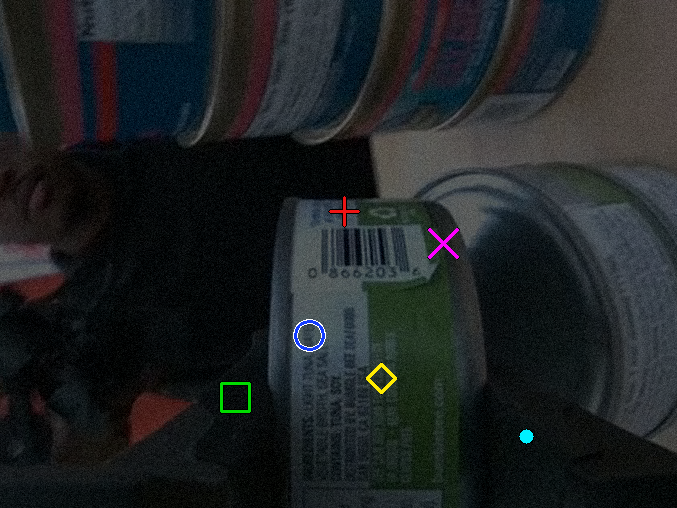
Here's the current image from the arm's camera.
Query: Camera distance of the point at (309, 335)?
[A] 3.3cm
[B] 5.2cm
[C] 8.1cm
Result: [C]
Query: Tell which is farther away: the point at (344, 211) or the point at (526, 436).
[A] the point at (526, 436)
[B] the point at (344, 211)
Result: [B]
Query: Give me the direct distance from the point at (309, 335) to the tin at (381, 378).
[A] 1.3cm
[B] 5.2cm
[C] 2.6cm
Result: [A]
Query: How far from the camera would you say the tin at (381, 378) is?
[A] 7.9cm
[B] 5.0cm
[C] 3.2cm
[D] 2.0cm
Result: [A]
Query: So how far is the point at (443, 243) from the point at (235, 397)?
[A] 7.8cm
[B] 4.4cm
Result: [B]
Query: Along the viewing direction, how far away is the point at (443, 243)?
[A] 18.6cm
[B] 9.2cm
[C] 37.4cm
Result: [B]
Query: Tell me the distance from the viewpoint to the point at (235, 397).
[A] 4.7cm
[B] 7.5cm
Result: [B]
